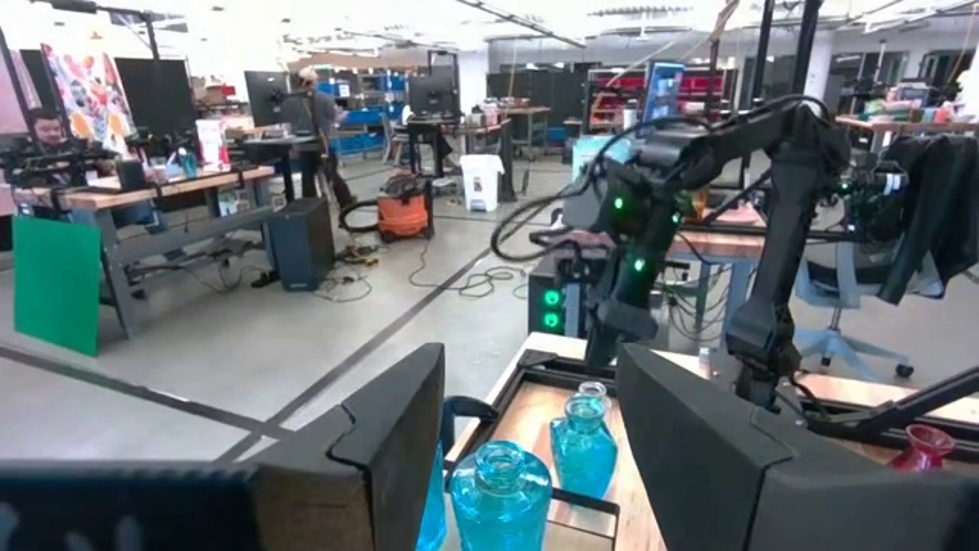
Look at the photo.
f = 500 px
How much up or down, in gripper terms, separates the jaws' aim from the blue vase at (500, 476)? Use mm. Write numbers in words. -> Down: one hundred seventy-seven millimetres.
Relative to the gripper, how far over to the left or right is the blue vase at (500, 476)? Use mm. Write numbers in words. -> Left: five millimetres.
